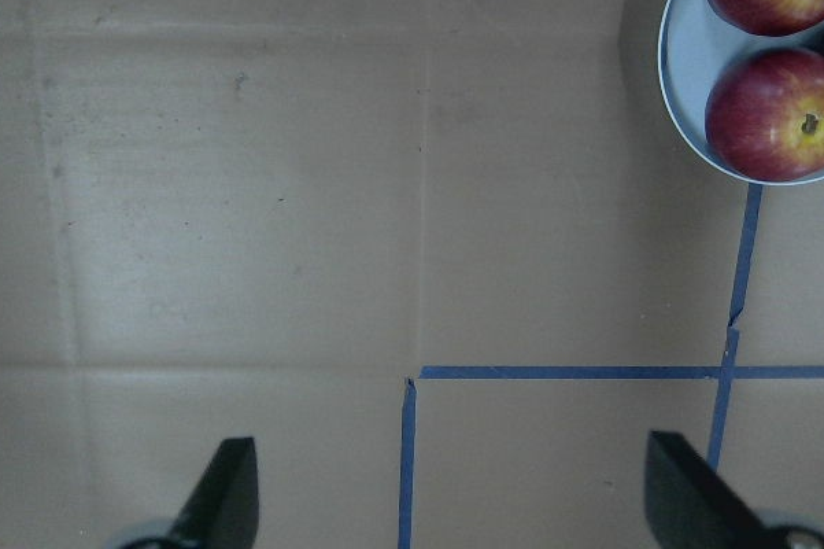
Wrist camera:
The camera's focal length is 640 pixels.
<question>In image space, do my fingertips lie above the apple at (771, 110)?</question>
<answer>No.</answer>
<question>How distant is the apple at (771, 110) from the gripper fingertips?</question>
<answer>0.310 m.</answer>
